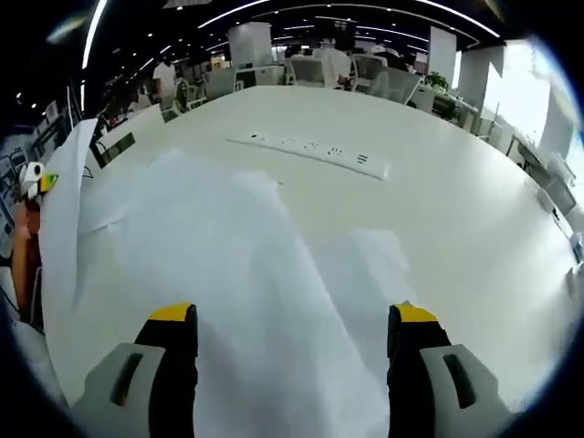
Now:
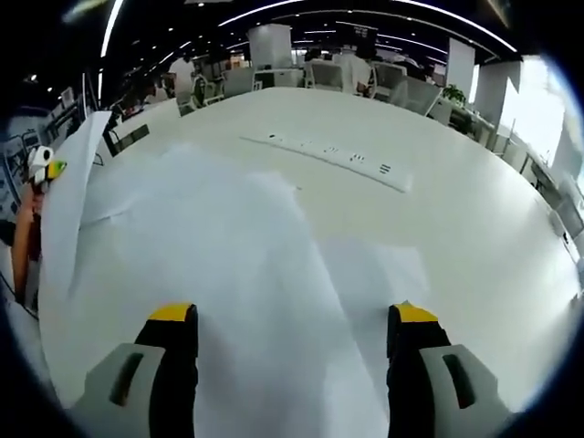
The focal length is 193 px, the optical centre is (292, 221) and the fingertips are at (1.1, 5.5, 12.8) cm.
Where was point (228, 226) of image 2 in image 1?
[219, 227]
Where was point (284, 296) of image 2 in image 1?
[277, 293]
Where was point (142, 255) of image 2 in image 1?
[139, 262]
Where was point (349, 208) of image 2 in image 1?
[330, 199]
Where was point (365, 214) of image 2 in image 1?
[345, 204]
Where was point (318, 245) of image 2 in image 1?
[304, 241]
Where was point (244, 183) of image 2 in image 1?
[230, 185]
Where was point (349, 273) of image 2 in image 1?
[335, 266]
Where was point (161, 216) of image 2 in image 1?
[155, 222]
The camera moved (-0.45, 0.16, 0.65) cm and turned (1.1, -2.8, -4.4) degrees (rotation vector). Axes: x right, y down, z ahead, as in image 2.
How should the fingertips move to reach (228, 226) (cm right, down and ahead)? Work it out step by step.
Same point in image 1: (219, 227)
Lens distortion: small
Corrected for the turn = (219, 227) rotated by (-1.1, 2.8, 4.4) degrees = (229, 225)
Parallax in x = 229 − 228 = 1 px, too small to triangulate
Estimated depth ≈ 18.0 cm
Right of the camera ≈ -6.2 cm
Down from the camera ≈ 0.5 cm
From the fingertips = (right, down, depth) − fingertips = (-6.2, 0.5, 18.0) − (1.1, 5.5, 12.8) = (-7.3, -5.0, 5.2) cm
Between the fingers? no
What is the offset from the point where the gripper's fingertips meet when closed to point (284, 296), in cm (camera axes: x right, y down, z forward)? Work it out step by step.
Same point in image 1: (277, 293)
Lens distortion: small
Corrected for the turn = (277, 293) rotated by (-1.1, 2.8, 4.4) degrees = (281, 296)
Parallax in x = 281 − 284 = -3 px, too small to triangulate
Estimated depth ≈ 13.2 cm
Right of the camera ≈ -0.5 cm
Down from the camera ≈ 5.4 cm
From the fingertips = (right, down, depth) − fingertips = (-0.5, 5.4, 13.2) − (1.1, 5.5, 12.8) = (-1.6, -0.1, 0.4) cm
Between the fingers? yes
